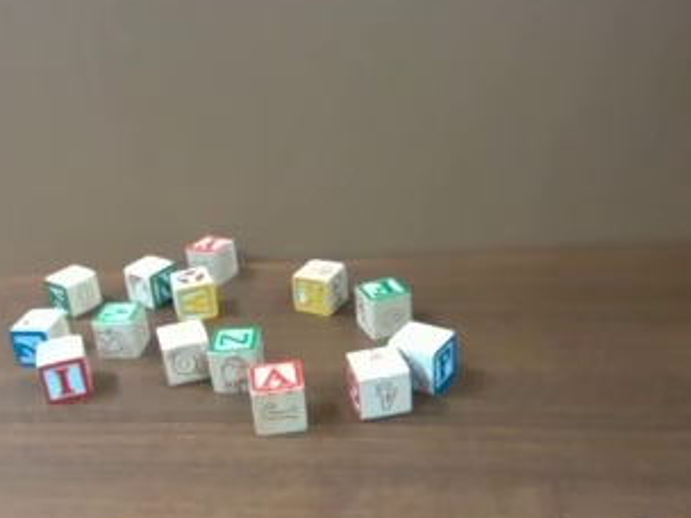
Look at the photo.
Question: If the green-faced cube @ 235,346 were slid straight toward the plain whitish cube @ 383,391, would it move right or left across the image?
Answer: Right.

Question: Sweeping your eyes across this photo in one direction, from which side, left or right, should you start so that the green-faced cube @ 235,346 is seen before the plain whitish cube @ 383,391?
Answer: Left.

